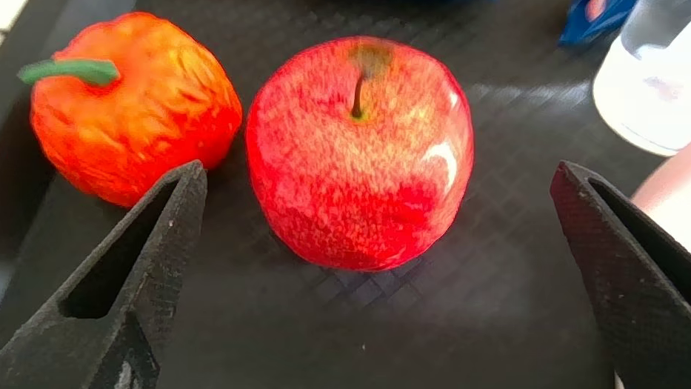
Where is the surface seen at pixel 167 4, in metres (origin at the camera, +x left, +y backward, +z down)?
(0.111, -0.295, -0.118)

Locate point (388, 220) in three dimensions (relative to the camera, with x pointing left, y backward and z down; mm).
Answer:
(-13, -144, 8)

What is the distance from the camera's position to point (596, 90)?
9.15 inches

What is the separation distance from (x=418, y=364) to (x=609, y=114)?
146mm

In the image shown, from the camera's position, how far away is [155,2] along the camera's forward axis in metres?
0.297

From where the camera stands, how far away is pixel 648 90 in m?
0.215

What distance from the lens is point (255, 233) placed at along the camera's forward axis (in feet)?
0.696

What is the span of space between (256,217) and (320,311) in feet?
0.170

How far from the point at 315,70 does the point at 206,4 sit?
17.0 cm

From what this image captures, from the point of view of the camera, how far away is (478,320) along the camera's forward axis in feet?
0.621

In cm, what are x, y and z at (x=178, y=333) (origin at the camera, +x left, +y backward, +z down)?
(6.8, -19.5, 5.6)

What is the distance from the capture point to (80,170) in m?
0.189

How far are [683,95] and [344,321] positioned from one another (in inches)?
6.86

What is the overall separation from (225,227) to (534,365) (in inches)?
5.44

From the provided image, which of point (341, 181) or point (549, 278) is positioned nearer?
point (341, 181)

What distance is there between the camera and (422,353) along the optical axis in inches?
7.29

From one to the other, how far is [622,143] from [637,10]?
58mm

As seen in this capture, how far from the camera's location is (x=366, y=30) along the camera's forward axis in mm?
268

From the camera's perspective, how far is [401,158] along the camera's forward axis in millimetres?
141

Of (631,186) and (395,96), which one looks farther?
(631,186)

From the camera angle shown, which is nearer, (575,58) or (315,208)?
(315,208)
